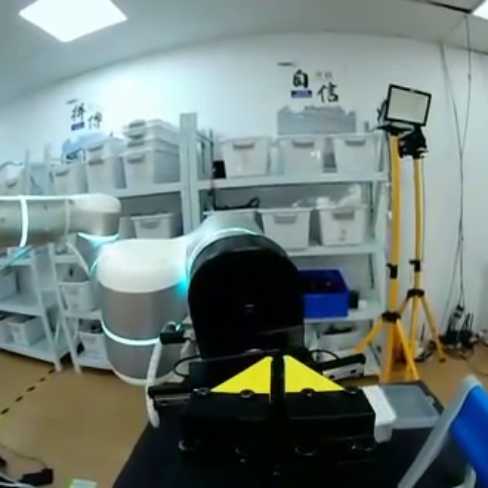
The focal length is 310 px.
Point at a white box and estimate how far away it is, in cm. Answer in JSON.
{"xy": [246, 154], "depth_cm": 172.7}
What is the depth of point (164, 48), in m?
2.143
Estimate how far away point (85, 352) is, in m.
2.117
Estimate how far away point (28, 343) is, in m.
2.089
